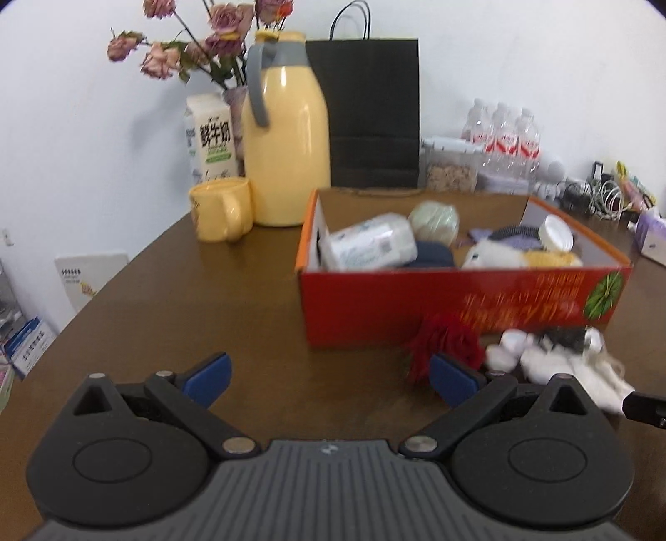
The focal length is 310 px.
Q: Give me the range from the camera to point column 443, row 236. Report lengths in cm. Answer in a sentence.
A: The camera is separated from point column 443, row 236 by 34.9 centimetres.
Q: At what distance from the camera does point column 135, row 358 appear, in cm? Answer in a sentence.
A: The camera is separated from point column 135, row 358 by 22.6 centimetres.
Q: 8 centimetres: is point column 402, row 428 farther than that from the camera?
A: yes
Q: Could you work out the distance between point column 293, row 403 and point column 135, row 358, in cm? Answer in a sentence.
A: The distance of point column 293, row 403 from point column 135, row 358 is about 15.0 centimetres.
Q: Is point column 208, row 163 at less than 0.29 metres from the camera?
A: no
